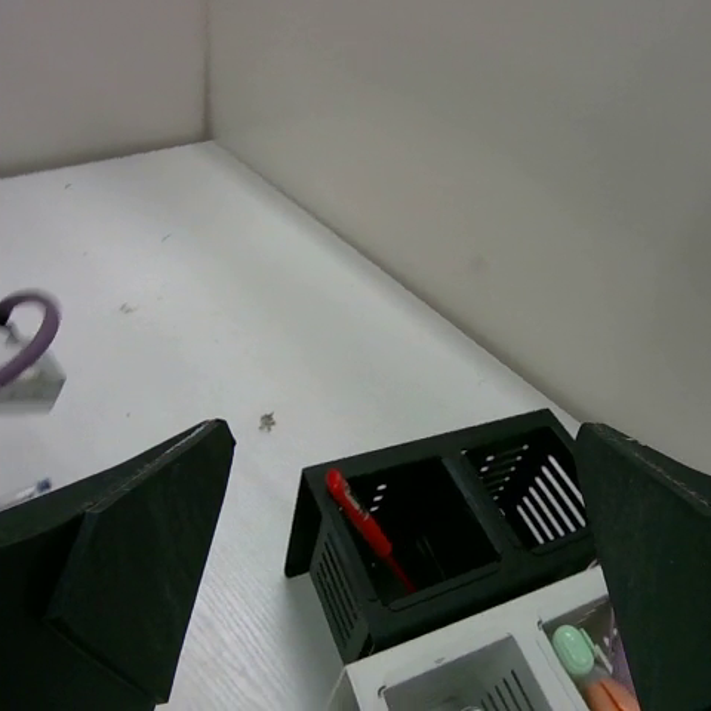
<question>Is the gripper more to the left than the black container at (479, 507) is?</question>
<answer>yes</answer>
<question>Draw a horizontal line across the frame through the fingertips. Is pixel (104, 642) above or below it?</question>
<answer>below</answer>
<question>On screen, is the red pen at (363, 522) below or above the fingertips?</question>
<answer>below</answer>
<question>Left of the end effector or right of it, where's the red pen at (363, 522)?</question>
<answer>left</answer>
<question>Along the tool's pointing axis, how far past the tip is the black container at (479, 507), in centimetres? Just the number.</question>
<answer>7.5</answer>
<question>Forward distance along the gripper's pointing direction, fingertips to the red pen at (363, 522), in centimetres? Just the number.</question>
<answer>6.3</answer>
